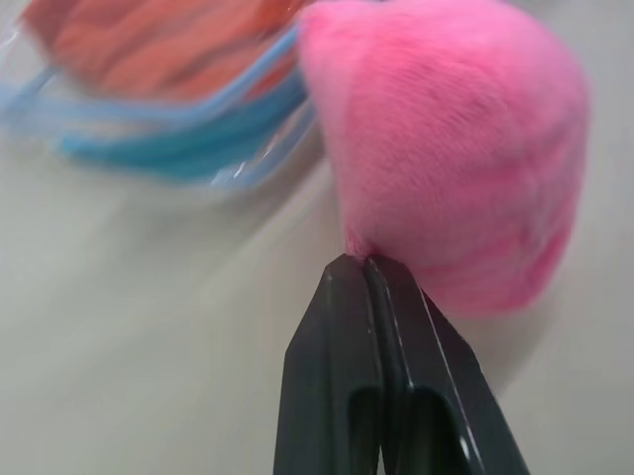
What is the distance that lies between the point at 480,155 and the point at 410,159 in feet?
0.042

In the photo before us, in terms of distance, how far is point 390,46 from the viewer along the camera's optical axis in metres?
0.075

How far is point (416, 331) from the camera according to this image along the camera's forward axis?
0.063 metres

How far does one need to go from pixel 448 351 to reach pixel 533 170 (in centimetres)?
4.0

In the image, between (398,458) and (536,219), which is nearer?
(398,458)

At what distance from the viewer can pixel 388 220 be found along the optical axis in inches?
3.02

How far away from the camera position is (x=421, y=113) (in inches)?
2.81

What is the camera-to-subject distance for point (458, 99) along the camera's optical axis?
7.0 cm

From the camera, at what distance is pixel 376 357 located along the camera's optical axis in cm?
6.0

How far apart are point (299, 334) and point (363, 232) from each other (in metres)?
0.026

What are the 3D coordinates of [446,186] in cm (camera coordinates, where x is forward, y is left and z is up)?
(7.2, -2.4, 1.0)

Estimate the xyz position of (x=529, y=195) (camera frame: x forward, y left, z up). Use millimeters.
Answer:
(78, -43, 9)

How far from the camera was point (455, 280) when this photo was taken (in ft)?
0.300

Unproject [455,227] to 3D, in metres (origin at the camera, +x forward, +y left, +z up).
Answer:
(0.077, -0.027, 0.002)

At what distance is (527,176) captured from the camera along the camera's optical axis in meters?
0.075

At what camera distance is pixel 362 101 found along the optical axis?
0.076 metres

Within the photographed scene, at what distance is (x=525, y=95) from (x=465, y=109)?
0.012 meters
